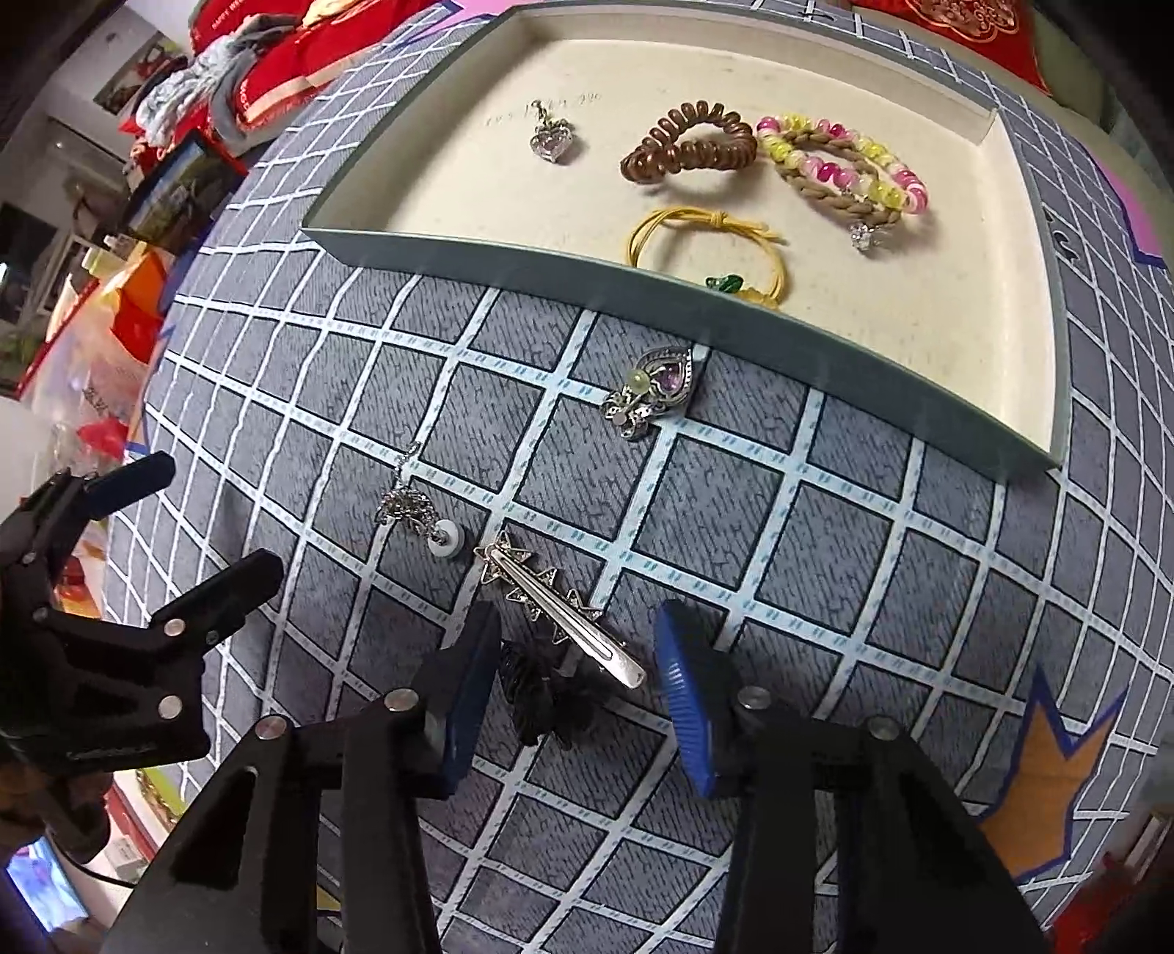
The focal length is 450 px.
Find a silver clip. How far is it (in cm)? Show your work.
Position in the image: (503, 558)
Opposite edges: (480, 546), (633, 659)
Size in pixels = sqrt((633 - 480)**2 + (659 - 546)**2) = 190 px
Actual size ~ 6.0 cm
Depth = focal length * actual size / size in pixels = 450 * 6.0 / 190 = 14.2 cm
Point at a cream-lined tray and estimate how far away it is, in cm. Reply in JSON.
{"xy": [939, 332], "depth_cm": 11.3}
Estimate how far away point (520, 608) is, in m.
0.14
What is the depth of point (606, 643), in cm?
12.6
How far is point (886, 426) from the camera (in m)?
0.12
